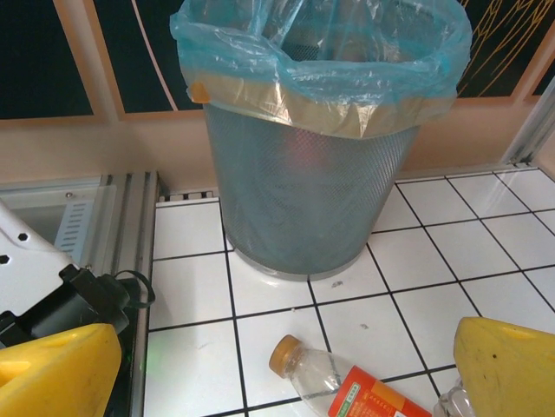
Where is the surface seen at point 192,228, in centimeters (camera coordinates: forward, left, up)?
(50.0, 12.4, -2.3)

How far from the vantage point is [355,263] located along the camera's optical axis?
469 mm

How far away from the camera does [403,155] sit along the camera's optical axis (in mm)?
338

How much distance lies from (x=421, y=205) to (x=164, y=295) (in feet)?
1.36

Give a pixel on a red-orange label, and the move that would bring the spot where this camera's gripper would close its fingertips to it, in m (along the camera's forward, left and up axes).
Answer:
[360,402], offset (0.202, -0.070, -0.130)

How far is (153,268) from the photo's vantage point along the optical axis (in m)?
0.45

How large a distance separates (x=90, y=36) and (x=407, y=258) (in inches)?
19.86

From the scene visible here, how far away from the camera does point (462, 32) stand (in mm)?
285

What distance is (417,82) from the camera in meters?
0.24

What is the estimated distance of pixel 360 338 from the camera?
395 mm

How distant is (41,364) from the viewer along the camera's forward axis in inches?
2.69

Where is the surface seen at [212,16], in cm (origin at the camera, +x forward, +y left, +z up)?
(35.5, 6.8, 20.5)

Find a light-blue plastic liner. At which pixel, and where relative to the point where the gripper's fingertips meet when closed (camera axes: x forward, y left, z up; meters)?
(373, 76), offset (0.132, -0.061, 0.123)

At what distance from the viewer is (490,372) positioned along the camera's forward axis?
0.255 feet

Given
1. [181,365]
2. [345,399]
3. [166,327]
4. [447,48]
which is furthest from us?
[166,327]

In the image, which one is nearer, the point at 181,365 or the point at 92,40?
the point at 181,365

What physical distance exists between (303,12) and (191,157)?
0.29 metres

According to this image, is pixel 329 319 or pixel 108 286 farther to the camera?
pixel 329 319

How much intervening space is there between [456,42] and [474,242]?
329mm
